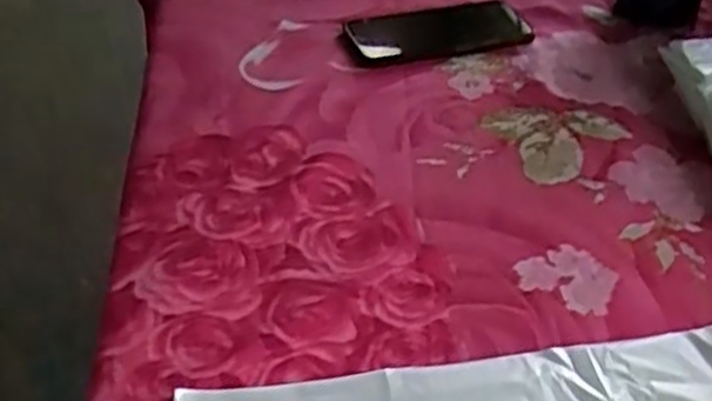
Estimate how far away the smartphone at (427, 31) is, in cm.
75.7
